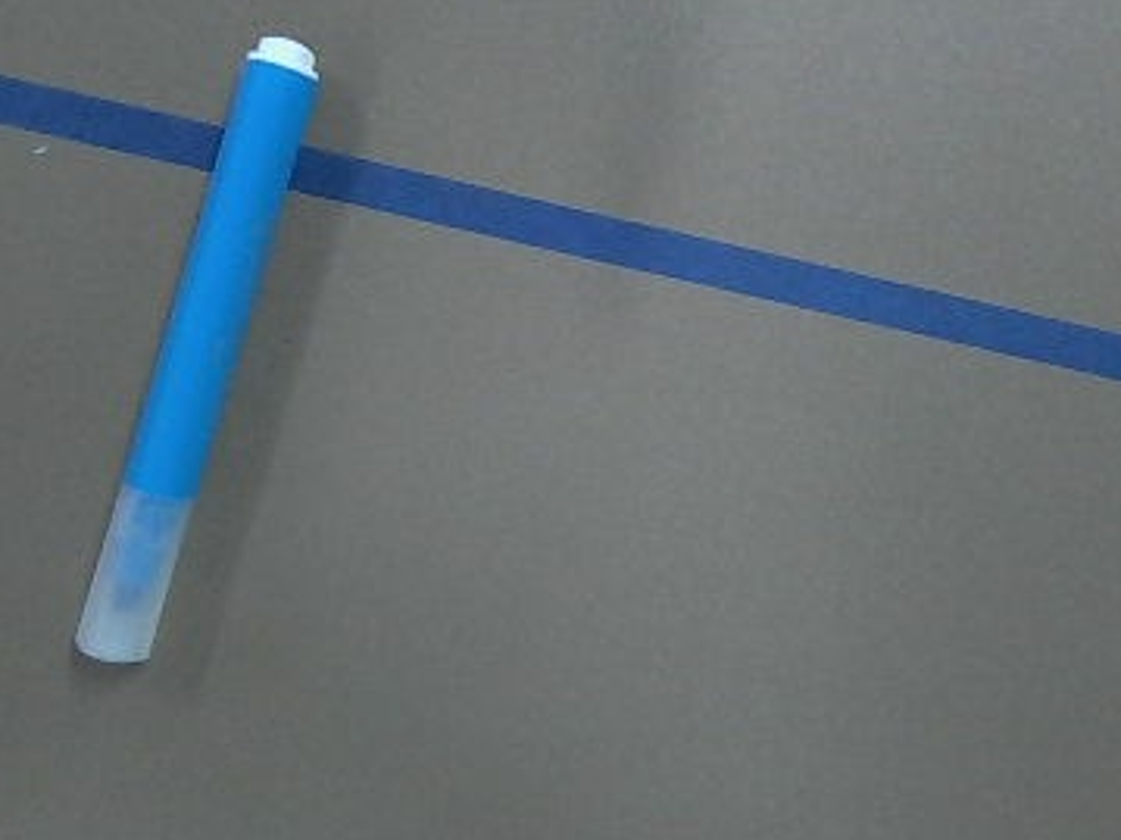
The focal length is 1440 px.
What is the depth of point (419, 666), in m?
0.313
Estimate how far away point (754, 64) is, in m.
0.314
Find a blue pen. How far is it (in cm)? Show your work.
Pixel: (276, 79)
Opposite edges: (110, 659), (290, 42)
Span in the image = sqrt((290 - 110)**2 + (659 - 42)**2) = 643 px
Real span ~ 13.4 cm
Distance = focal length * real span / span in the image = 1440 * 13.4 / 643 = 30.0 cm
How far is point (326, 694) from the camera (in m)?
0.312
